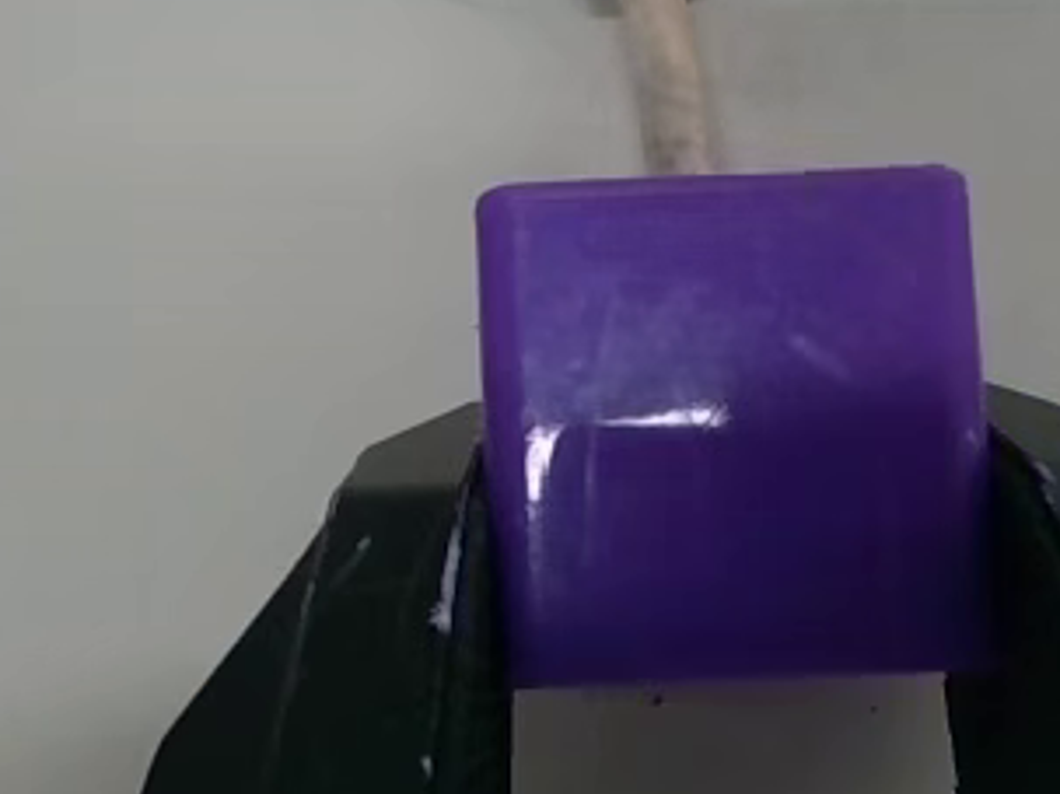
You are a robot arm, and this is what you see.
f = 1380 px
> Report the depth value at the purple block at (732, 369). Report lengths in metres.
0.079 m.
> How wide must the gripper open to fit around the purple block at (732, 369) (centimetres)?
2.8 cm.
